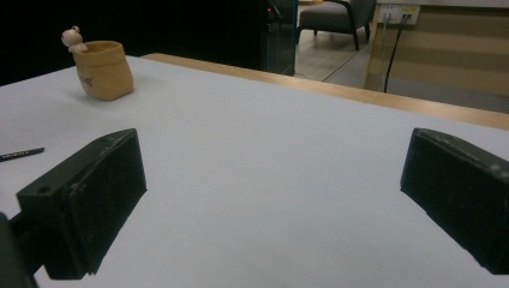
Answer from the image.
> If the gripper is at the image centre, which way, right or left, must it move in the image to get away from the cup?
Right.
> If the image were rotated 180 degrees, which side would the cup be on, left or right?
Right.
